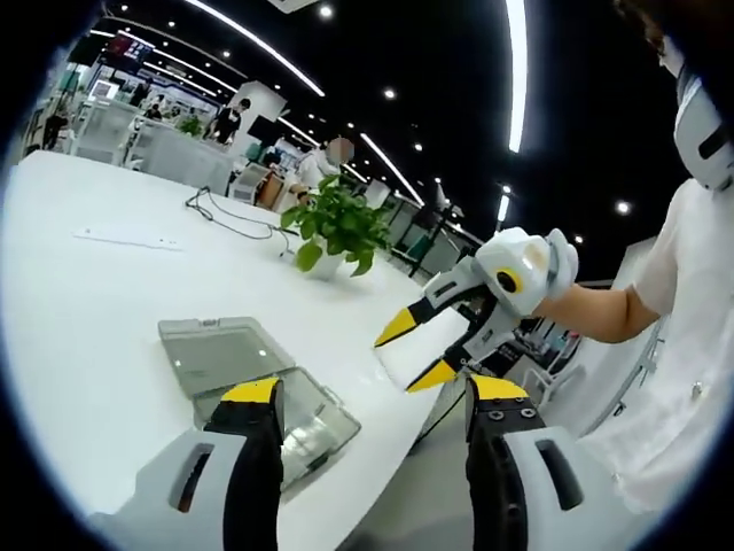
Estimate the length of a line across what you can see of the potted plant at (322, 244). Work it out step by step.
Real size ≈ 27.4 cm
Opposite edges: (297, 266), (368, 206)
Size in pixels = √((368 - 297)² + (266 - 206)²) = 93 px
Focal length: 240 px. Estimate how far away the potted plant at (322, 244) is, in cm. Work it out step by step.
Depth = focal length × real size / size in pixels = 240 × 27.4 / 93 = 70.7 cm
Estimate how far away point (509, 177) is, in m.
3.319
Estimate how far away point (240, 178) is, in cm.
232.1
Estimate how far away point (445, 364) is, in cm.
20.6
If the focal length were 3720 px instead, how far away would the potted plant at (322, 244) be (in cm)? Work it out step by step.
Depth = focal length × real size / size in pixels = 3720 × 27.4 / 93 = 1096.0 cm
